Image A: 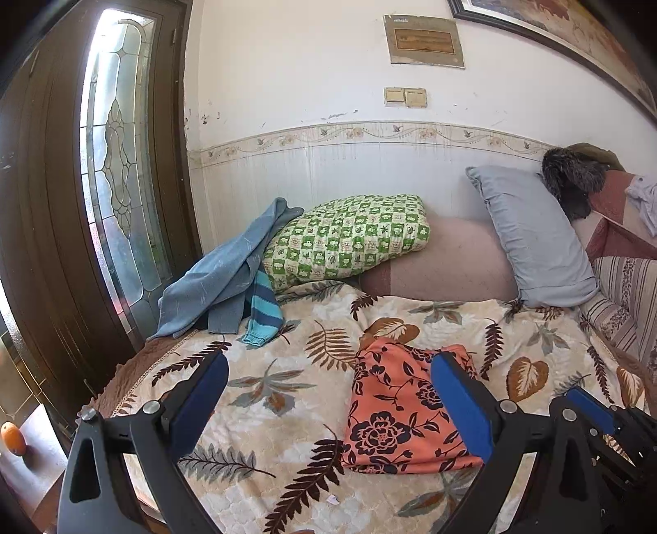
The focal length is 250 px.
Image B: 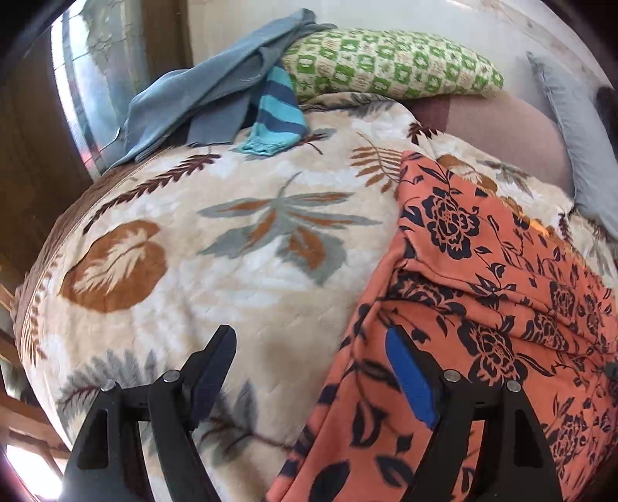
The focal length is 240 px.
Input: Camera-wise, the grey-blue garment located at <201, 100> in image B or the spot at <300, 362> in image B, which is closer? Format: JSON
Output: {"answer": "spot at <300, 362> in image B"}
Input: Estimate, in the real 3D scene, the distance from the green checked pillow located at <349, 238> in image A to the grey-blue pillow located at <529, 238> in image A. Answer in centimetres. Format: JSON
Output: {"answer_cm": 58.0}
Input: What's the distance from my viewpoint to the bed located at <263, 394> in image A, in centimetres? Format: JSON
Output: {"answer_cm": 43.8}
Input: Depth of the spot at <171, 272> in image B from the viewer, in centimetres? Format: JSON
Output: {"answer_cm": 17.3}
